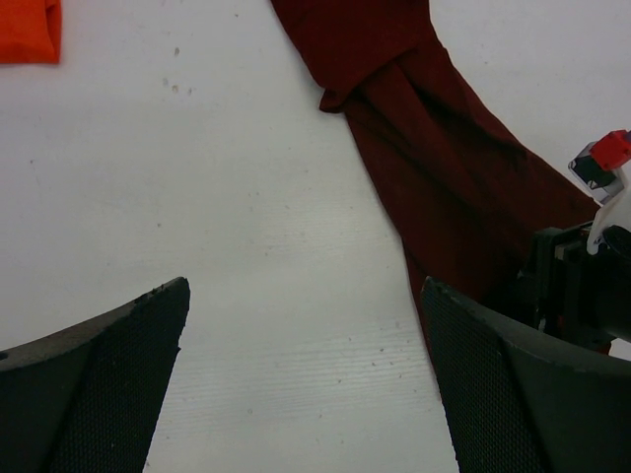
Taking the surface at column 607, row 336 as the reference, how far behind it is the surface at column 403, row 333 in depth? Use a full sentence.
Answer: The depth of the surface at column 403, row 333 minus the depth of the surface at column 607, row 336 comes out to 4.0 inches.
camera to the surface at column 568, row 99 distance pls
Use a full sentence.
Answer: The distance between the lens and the surface at column 568, row 99 is 17.0 inches.
Report the depth value at the surface at column 288, row 110. Use a full sentence.
Answer: The estimated depth of the surface at column 288, row 110 from the camera is 15.0 inches.
Estimate depth: the surface at column 434, row 409. Use a full sentence.
Answer: The camera is separated from the surface at column 434, row 409 by 14.8 inches.
From the camera, how far is the surface at column 180, row 448? Use a full sentence.
Answer: Measured from the camera, the surface at column 180, row 448 is 13.3 inches away.
